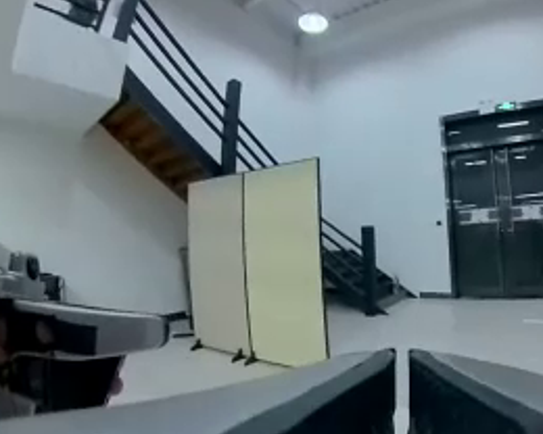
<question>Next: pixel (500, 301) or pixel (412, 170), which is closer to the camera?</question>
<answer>Pixel (500, 301) is nearer the lens.</answer>
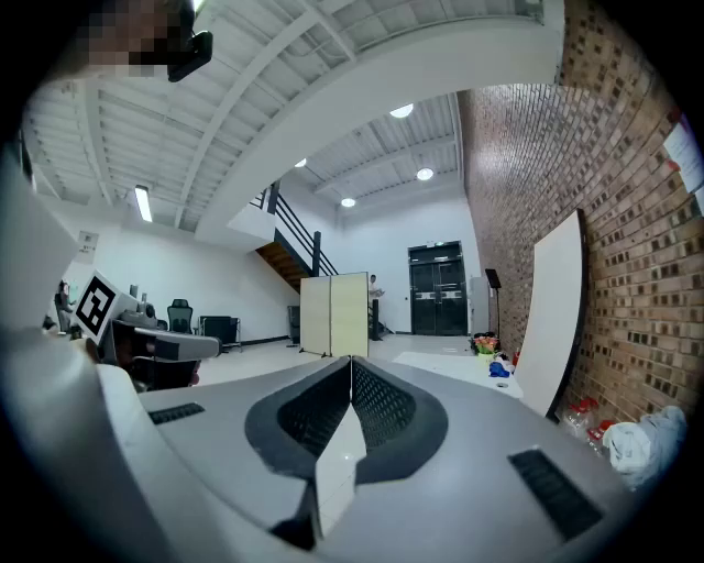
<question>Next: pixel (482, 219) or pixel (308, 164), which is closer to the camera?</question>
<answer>Pixel (482, 219) is nearer the lens.</answer>
